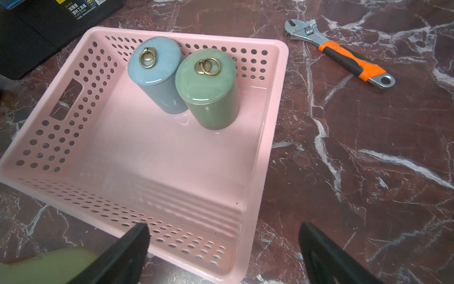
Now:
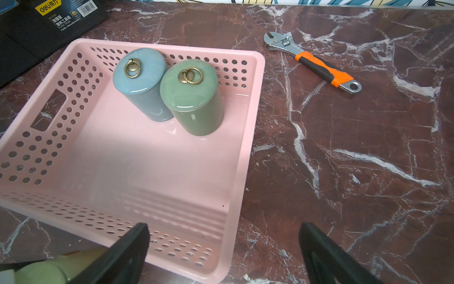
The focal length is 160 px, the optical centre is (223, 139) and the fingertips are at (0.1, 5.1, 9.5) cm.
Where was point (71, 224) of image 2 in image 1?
[87, 213]
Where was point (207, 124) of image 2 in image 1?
[222, 117]
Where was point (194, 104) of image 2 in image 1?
[210, 96]
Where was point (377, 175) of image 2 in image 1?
[408, 180]
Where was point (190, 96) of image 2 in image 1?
[207, 88]
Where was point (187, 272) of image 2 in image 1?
[202, 272]
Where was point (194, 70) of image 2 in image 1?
[211, 60]
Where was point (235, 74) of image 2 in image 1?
[254, 65]
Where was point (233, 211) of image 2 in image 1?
[252, 210]
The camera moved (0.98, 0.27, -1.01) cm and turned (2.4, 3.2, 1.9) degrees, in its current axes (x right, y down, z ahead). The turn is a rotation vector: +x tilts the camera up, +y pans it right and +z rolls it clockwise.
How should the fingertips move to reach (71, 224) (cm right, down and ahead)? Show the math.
In image 1: (87, 213)
Lens distortion: small
Without the rotation = (87, 213) rotated by (-2.4, -3.2, -1.9) degrees = (70, 230)
Parallax in y = 230 - 224 = 6 px, too small to triangulate
Depth by eye ≈ 17.0 cm
Right of the camera ≈ -16.2 cm
Down from the camera ≈ 8.4 cm
Offset = (right, down, depth) - fingertips = (-16.2, 8.4, 17.0) - (0.1, 5.1, 9.5) = (-16.3, 3.3, 7.5) cm
Between the fingers? no
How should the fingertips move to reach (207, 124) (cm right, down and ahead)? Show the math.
In image 1: (222, 117)
Lens distortion: small
Without the rotation = (222, 117) rotated by (-2.4, -3.2, -1.9) degrees = (212, 124)
Parallax in x = 212 - 207 = 5 px, too small to triangulate
Depth by eye ≈ 24.7 cm
Right of the camera = (x - centre x) * depth / focal length = (207 - 223) * 24.7 / 160 = -2.5 cm
Down from the camera = (y - centre y) * depth / focal length = (124 - 139) * 24.7 / 160 = -2.3 cm
Offset = (right, down, depth) - fingertips = (-2.5, -2.3, 24.7) - (0.1, 5.1, 9.5) = (-2.6, -7.4, 15.2) cm
Between the fingers? no
